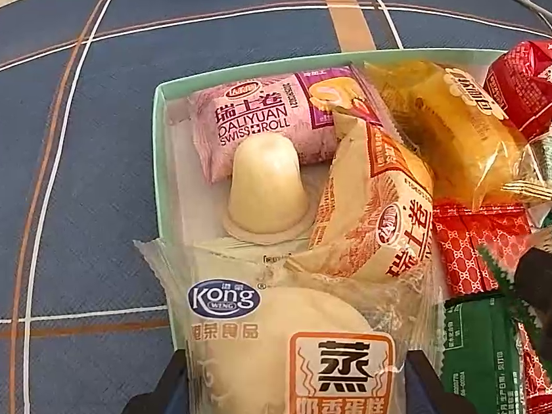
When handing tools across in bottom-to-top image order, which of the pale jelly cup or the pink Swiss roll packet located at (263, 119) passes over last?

the pink Swiss roll packet

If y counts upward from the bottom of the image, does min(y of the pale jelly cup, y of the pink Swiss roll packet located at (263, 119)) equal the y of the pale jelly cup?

yes

